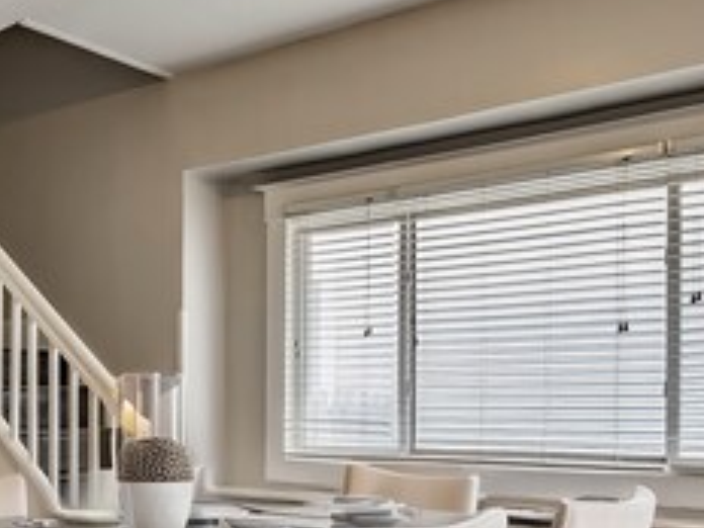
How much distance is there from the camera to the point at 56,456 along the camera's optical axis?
381cm

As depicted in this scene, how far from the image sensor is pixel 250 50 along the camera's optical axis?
14.6 feet

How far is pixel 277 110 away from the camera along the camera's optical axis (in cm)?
441

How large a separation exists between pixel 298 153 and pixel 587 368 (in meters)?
1.42

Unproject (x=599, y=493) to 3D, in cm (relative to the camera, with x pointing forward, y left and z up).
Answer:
(392, -88, -85)

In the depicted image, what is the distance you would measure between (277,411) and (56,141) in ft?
5.95

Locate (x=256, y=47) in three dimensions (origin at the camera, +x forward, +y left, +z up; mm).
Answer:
(4424, 419, 892)

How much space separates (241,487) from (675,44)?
97.9 inches

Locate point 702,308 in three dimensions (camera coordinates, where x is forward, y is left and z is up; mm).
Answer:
(3802, -1148, -172)

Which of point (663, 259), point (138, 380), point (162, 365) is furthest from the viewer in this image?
point (162, 365)

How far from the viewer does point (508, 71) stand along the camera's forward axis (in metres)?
3.94

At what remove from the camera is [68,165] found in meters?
5.06

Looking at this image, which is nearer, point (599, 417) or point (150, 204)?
point (599, 417)

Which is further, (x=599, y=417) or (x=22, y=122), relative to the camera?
(x=22, y=122)

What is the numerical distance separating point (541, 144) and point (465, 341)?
0.79 m

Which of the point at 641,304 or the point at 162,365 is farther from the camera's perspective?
the point at 162,365

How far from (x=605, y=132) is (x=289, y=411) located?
1701 mm

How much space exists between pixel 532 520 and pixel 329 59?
196 cm

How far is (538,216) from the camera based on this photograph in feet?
13.6

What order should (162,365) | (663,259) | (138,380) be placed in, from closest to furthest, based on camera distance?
(138,380) < (663,259) < (162,365)

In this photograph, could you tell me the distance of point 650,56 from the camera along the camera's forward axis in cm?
371

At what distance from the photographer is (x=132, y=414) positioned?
7.26ft

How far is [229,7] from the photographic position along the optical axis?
4034 millimetres
